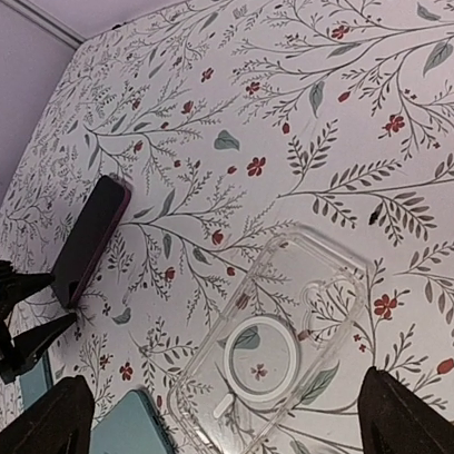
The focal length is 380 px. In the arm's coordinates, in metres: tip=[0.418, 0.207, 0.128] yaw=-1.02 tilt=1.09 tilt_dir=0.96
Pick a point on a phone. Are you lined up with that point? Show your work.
Phone: at (95, 227)
Where the gripper would land, going straight down: (363, 386)
Error right in the picture ≈ -0.253 m
Error up in the picture ≈ 0.171 m
Picture right, in the arm's axes = (cos(yaw), sin(yaw)) = (cos(-1.02), sin(-1.02)) = (0.523, -0.852)
Picture up, in the arm's axes = (-sin(yaw), cos(yaw)) = (0.852, 0.523)
Move = error right × picture right + error up × picture up = -0.253 × (0.523, -0.852) + 0.171 × (0.852, 0.523) = (0.013, 0.305) m
New position = tip + move = (0.418, 0.207) + (0.013, 0.305) = (0.431, 0.512) m
Distance to move = √(0.013² + 0.305²) = 0.305 m
Lined up (within 0.02 m)? 0.305 ≥ 0.02, so no
